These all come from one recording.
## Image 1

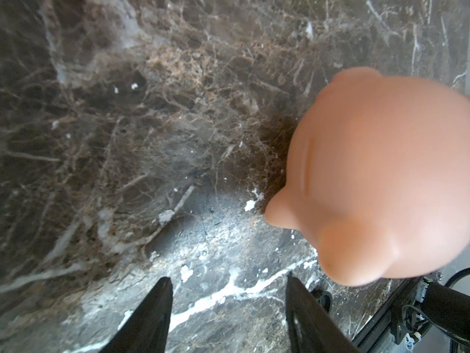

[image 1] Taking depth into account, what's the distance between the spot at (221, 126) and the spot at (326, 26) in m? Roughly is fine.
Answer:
About 0.14 metres
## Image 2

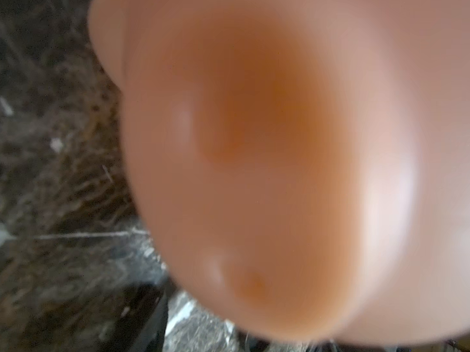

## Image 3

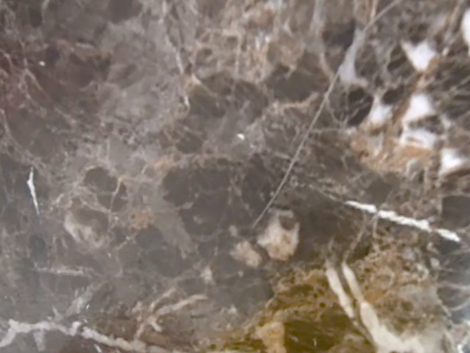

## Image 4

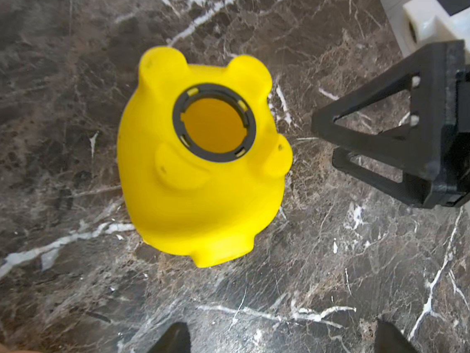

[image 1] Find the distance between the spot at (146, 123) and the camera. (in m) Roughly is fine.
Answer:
About 0.11 metres
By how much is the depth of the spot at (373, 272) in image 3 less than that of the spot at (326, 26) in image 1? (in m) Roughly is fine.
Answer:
0.06 metres
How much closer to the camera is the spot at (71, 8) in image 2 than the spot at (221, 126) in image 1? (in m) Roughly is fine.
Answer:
0.06 metres
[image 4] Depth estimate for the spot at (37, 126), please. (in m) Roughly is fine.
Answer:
About 0.22 metres
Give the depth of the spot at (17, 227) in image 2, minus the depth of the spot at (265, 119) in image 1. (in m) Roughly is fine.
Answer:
-0.09 metres
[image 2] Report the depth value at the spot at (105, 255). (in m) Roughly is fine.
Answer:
About 0.08 metres
